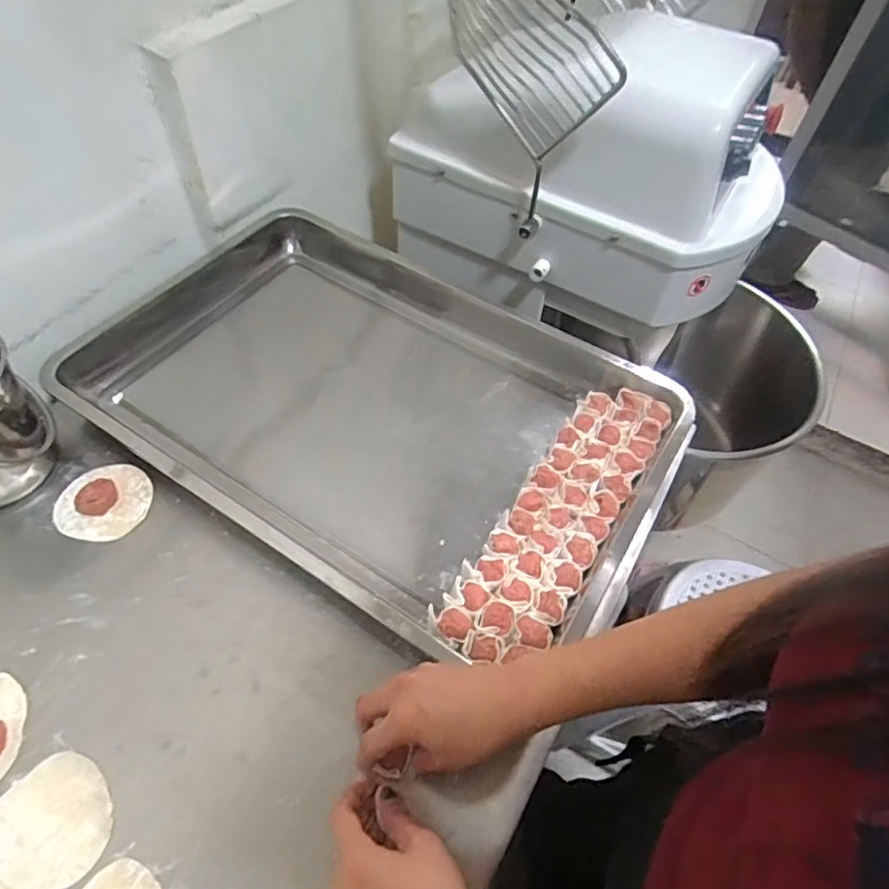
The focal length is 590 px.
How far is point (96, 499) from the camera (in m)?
0.553
